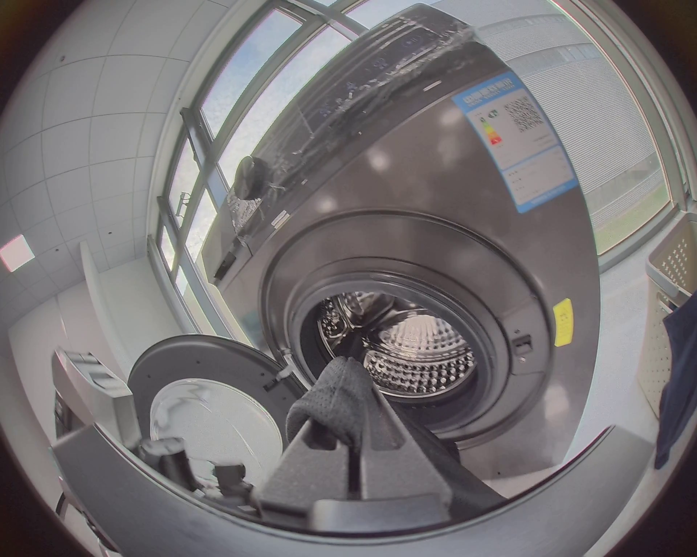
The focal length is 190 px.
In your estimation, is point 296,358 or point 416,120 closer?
point 416,120

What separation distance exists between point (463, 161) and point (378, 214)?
8.9 cm

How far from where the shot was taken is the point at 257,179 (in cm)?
20.6

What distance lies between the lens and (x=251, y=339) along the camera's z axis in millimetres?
404

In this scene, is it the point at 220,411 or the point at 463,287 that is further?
the point at 220,411

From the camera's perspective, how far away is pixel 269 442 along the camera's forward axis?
28.5cm

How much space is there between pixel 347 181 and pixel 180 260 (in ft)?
10.213

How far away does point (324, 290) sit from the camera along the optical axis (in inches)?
9.51

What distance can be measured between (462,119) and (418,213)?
3.58 inches

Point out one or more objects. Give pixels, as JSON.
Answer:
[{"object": "dark blue cloth", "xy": [679, 383]}]

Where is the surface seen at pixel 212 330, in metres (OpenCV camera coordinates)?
(-1.949, 0.749, 2.281)

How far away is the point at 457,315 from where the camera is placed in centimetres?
17.5

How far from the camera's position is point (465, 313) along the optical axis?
172 mm

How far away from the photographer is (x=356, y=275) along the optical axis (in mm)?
215

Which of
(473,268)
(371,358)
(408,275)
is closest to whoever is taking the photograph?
(473,268)

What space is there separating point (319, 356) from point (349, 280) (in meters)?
0.233

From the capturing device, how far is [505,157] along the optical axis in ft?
0.347

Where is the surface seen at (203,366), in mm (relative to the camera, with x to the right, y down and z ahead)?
(-280, 171, 285)
